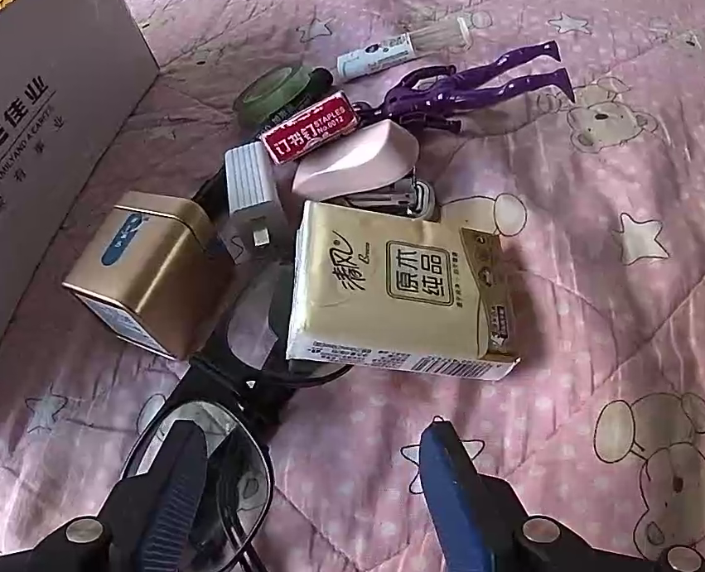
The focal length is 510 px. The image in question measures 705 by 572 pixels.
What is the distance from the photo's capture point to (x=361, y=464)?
0.543ft

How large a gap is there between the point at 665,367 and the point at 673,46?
0.232 meters

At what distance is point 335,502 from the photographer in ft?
0.524

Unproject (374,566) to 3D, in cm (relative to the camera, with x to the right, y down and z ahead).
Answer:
(0.8, 9.0, 14.6)

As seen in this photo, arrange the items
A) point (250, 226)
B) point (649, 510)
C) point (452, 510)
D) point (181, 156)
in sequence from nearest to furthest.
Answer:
point (452, 510)
point (649, 510)
point (250, 226)
point (181, 156)

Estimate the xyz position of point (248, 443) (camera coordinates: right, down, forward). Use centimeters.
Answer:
(-3.7, 5.6, 17.3)

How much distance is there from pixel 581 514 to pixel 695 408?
0.060 meters

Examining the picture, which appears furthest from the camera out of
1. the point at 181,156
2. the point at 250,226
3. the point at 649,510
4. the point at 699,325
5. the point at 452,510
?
the point at 181,156

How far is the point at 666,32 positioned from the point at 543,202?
0.663 feet

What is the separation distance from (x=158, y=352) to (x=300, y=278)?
0.080 m

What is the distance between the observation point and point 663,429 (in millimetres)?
144

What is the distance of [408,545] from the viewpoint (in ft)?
0.488

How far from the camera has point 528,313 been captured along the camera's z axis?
179mm

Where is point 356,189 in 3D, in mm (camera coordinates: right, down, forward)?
(2, -39, 204)

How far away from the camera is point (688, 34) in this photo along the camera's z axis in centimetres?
26.6

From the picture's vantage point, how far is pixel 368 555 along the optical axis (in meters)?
0.149

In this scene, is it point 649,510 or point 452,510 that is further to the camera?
point 649,510

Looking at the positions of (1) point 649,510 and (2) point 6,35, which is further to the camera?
(2) point 6,35

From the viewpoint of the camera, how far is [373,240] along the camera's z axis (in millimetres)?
169

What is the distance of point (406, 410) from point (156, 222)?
0.380 feet

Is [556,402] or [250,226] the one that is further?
[250,226]

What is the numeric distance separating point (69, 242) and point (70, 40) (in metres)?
0.122

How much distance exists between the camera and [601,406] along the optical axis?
15.2 centimetres
